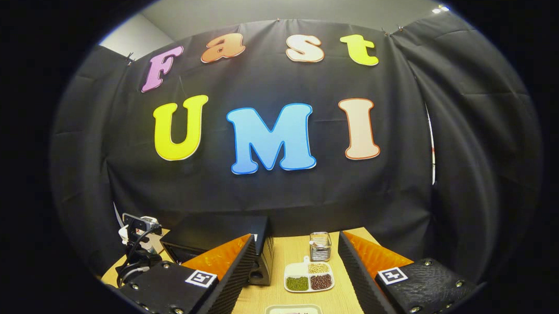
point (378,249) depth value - 90 mm
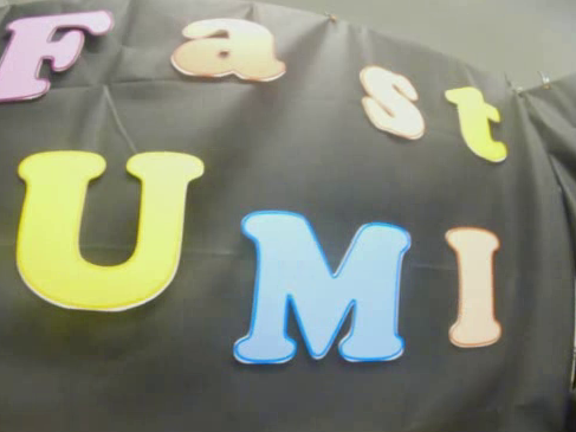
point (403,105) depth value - 928 mm
